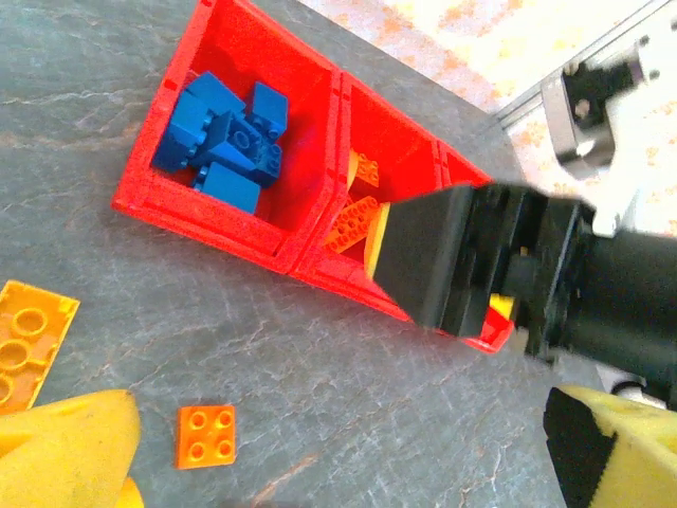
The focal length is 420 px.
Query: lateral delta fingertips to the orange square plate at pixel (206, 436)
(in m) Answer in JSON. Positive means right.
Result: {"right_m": -0.075}
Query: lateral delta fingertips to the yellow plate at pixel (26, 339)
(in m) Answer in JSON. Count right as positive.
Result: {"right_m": -0.146}
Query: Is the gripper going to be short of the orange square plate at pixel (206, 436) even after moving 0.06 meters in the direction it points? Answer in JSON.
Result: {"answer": true}
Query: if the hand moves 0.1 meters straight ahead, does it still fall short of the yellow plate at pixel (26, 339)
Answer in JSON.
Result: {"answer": false}
